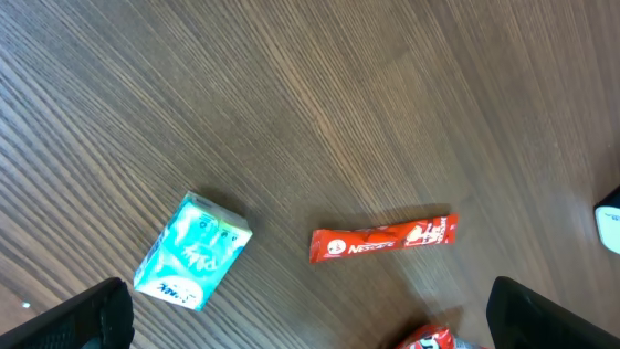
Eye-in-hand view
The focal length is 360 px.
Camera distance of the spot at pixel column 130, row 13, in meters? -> 0.212m
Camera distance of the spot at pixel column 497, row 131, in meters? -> 0.343m
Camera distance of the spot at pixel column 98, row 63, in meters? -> 0.215m
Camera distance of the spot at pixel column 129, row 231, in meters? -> 0.253m
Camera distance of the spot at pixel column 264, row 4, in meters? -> 0.236m
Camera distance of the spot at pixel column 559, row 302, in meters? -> 0.478m
